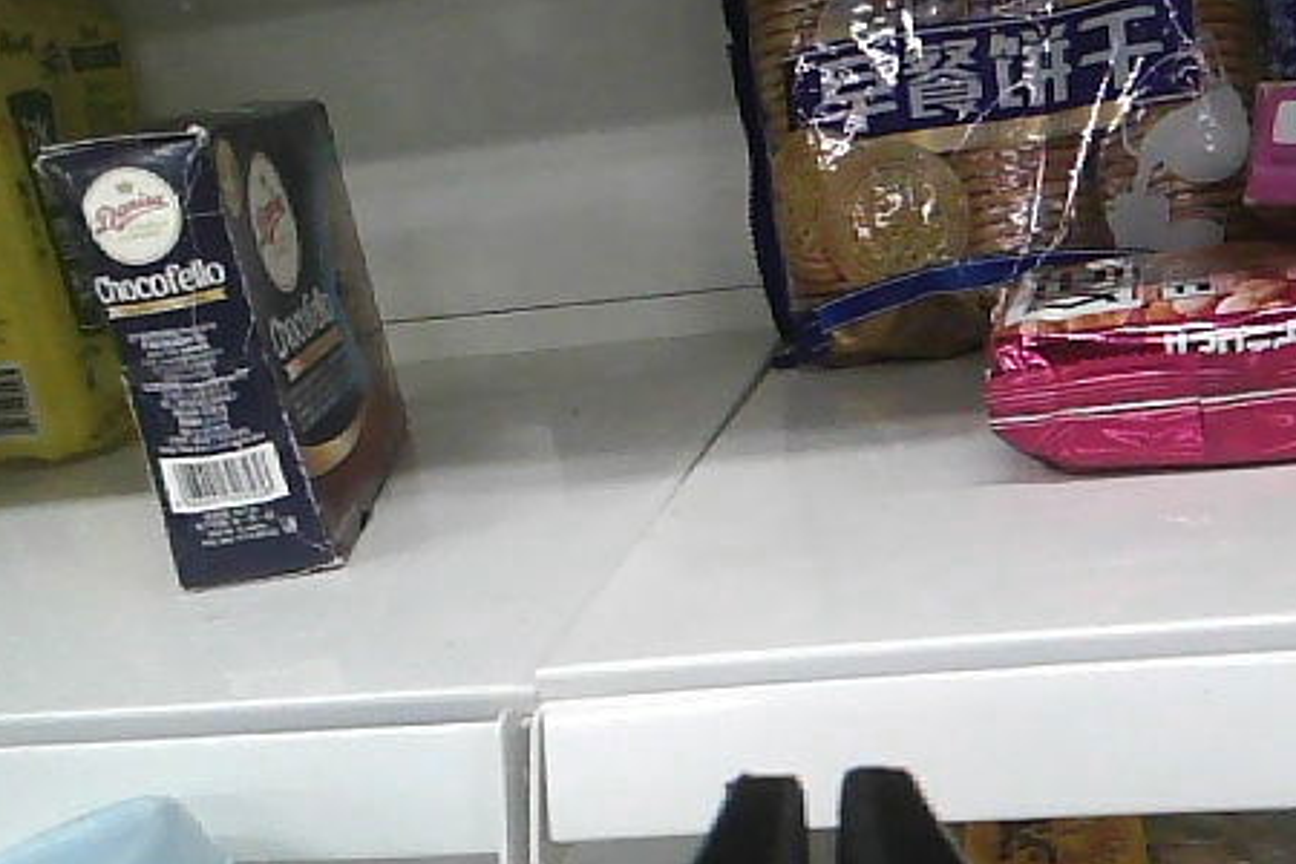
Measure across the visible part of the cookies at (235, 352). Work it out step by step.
Actual size ≈ 12.2 cm
Edge pixels: (177, 119), (292, 574)
Size in pixels = √((292 - 177)² + (574 - 119)²) = 469 px
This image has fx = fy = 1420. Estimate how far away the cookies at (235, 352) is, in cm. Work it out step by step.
Distance from the camera = focal length × actual size / size in pixels = 1420 × 12.2 / 469 = 36.9 cm
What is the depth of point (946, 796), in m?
0.274
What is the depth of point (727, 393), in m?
0.527
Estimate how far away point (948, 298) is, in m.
0.504
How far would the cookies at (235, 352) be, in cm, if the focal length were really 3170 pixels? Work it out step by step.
Distance from the camera = focal length × actual size / size in pixels = 3170 × 12.2 / 469 = 82.5 cm
